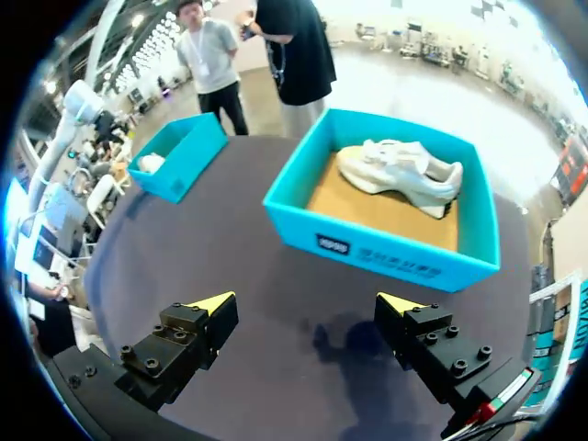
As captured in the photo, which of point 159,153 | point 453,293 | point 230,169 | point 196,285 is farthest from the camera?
point 159,153

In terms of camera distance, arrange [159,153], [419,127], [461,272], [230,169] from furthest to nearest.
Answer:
[159,153] > [230,169] > [419,127] > [461,272]

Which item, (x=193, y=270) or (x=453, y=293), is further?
(x=193, y=270)

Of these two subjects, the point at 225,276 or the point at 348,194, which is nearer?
the point at 225,276

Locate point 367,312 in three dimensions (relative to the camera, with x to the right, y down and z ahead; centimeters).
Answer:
(10.6, 15.4, 30.6)

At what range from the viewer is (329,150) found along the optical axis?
47.3 cm

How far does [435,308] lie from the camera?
74mm

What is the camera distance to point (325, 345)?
288 mm

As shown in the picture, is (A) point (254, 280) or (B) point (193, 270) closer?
(A) point (254, 280)

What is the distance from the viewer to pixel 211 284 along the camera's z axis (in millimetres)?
373

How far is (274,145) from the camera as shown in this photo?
57.3 centimetres

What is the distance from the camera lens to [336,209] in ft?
1.35

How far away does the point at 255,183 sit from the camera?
49.9cm

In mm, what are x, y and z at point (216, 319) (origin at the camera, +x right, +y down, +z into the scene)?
(-47, 48, 84)

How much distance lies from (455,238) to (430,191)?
0.412ft

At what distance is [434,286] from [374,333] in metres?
0.14

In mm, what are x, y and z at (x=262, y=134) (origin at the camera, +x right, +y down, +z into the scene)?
(-516, -1054, 2014)

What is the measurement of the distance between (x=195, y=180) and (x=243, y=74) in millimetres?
5592

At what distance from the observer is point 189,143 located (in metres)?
0.49

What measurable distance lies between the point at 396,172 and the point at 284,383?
450 mm

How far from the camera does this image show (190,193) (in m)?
0.53

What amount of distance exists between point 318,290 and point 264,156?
1.381ft

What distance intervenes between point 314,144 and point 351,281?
280mm
